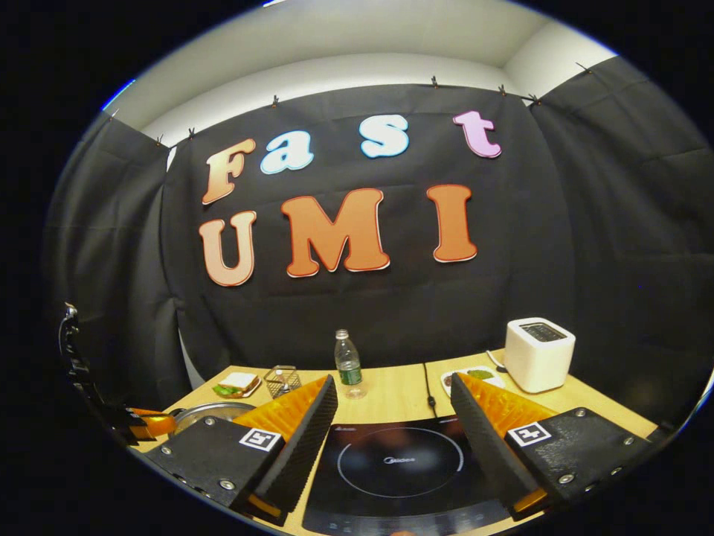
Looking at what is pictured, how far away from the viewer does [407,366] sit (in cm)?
70.6

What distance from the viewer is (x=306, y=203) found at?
0.810 m

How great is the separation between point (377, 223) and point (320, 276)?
0.282 metres

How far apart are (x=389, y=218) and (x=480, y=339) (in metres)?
0.594

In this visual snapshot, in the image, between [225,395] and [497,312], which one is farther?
[497,312]

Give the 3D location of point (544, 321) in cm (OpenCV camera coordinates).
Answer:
(47.2, 15.5, 45.6)

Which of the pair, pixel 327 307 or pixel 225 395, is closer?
pixel 225 395

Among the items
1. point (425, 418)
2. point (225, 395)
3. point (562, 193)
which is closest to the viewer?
point (425, 418)

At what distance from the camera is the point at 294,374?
2.030 feet

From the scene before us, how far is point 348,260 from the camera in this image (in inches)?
31.60

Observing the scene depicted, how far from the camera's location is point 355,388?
55.9cm

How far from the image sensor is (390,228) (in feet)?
2.567

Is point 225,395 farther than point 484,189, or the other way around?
point 484,189

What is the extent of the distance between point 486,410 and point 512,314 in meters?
0.831

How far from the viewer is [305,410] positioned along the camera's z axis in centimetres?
10.3

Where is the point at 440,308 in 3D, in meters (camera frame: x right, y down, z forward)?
(0.285, 0.159, 0.772)

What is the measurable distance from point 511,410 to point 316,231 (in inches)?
31.27

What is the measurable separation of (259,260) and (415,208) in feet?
1.972

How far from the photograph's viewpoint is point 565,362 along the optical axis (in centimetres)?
32.6

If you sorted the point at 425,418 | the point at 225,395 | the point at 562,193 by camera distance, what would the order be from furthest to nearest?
the point at 562,193 → the point at 225,395 → the point at 425,418

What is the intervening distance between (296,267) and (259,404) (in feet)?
1.733

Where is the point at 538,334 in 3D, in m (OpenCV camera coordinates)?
(0.397, 0.169, 0.397)

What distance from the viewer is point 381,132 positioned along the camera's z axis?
0.776 metres
